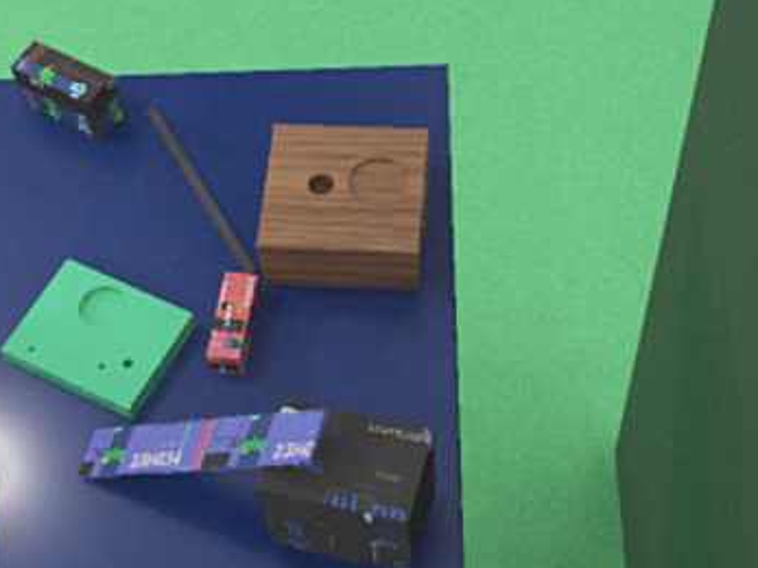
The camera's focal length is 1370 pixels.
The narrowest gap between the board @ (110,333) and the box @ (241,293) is 21 mm.
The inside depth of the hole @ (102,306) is 6 mm.
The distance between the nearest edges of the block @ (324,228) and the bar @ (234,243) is 8 mm.
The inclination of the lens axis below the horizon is 58 deg.
